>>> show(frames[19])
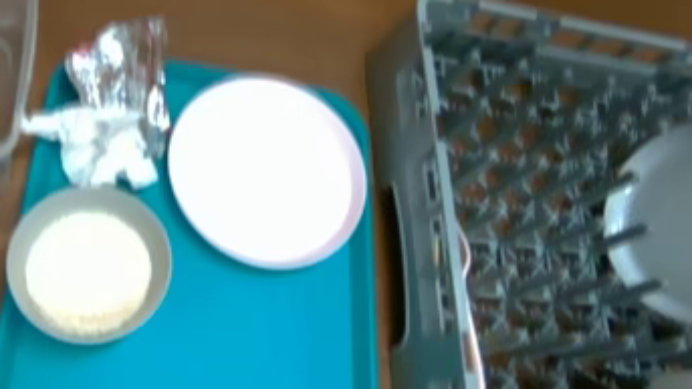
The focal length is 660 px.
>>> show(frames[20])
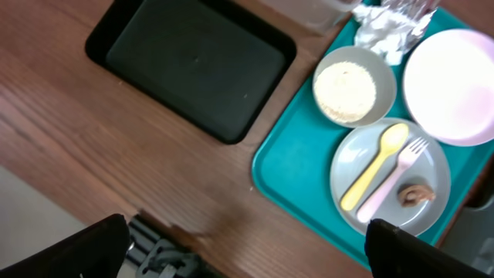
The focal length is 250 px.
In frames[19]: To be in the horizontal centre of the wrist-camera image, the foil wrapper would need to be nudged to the right.
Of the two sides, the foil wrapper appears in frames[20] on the right.
